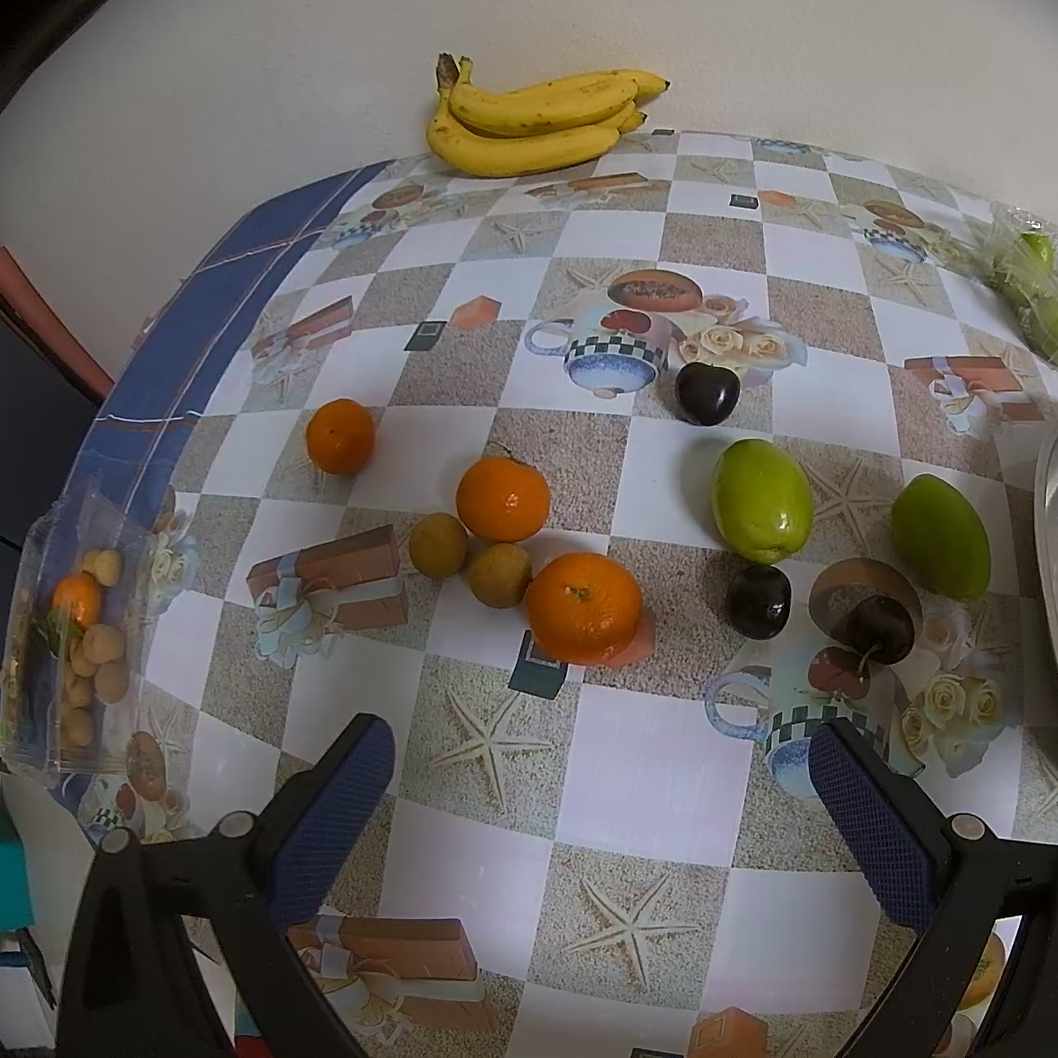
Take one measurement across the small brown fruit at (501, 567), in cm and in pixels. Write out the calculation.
Real span ~ 2.6 cm
Endpoints: (483, 604), (513, 544)
Span in pixels = sqrt((513 - 483)**2 + (604 - 544)**2) = 67 px
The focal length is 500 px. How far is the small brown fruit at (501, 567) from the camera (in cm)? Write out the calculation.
Depth = focal length * real span / span in pixels = 500 * 2.6 / 67 = 19.4 cm
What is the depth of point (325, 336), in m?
0.275
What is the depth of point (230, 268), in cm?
36.0
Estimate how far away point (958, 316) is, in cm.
23.2
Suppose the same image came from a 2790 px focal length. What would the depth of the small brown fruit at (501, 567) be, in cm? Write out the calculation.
Depth = focal length * real span / span in pixels = 2790 * 2.6 / 67 = 108.3 cm
